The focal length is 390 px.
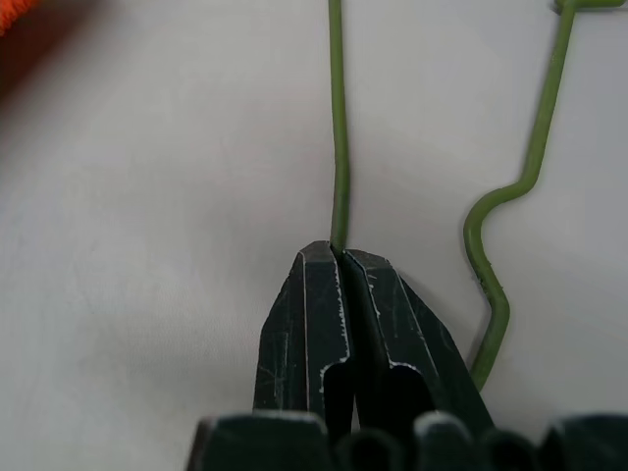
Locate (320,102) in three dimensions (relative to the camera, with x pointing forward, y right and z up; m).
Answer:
(0.121, 0.003, 0.041)

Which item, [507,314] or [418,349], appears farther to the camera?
[507,314]

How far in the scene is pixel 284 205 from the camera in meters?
0.111

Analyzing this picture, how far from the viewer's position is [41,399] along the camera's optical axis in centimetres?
9.4

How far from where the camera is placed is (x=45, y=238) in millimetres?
108

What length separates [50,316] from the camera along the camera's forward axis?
10.1cm

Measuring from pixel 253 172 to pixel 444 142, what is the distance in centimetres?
5.8

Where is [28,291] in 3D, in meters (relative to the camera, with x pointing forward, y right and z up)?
(0.103, -0.076, -0.016)

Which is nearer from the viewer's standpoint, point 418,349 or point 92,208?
point 418,349

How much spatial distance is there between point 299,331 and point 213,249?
0.052m

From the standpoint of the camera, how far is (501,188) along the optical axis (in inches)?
4.27

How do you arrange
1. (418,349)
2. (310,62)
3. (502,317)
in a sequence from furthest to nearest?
(310,62)
(502,317)
(418,349)

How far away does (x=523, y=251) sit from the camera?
0.102m

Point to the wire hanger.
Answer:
[339,119]

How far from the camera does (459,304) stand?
0.097 meters

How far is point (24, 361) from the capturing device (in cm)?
9.7

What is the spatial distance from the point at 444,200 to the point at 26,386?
0.119 metres

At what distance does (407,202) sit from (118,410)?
9.2 cm
